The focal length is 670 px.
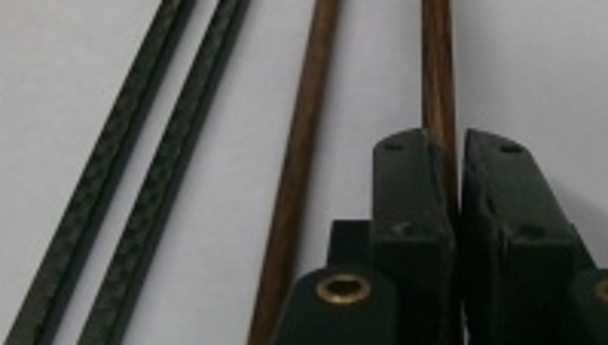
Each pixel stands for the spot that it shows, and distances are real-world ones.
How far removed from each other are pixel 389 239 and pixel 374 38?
2.89 inches

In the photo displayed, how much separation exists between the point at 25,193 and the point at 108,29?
3.8cm

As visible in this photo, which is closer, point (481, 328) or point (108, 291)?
point (481, 328)

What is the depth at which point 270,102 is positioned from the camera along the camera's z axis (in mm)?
135

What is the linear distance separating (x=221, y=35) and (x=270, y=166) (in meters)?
0.031

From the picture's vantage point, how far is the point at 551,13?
0.438 ft

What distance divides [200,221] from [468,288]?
0.198 feet

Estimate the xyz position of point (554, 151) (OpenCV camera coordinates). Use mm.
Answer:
(48, -4, 124)

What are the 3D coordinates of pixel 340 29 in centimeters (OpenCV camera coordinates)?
(0.8, -3.0, 13.9)

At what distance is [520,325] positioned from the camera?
0.072 m

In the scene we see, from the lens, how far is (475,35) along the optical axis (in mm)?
134

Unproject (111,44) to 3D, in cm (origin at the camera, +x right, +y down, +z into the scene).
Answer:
(-4.0, -2.7, 14.4)

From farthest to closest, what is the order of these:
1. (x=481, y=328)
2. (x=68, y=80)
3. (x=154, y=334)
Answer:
(x=68, y=80) > (x=154, y=334) > (x=481, y=328)

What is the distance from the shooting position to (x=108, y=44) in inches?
5.67

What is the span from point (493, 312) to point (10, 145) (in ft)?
0.344

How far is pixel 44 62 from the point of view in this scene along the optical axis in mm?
144

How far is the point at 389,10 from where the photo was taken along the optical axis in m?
0.139

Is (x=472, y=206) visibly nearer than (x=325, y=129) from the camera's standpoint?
Yes

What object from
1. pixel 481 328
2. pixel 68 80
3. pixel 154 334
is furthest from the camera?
pixel 68 80

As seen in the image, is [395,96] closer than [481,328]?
No

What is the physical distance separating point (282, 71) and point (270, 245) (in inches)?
1.43

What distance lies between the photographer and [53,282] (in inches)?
4.97

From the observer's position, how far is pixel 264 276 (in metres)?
0.122
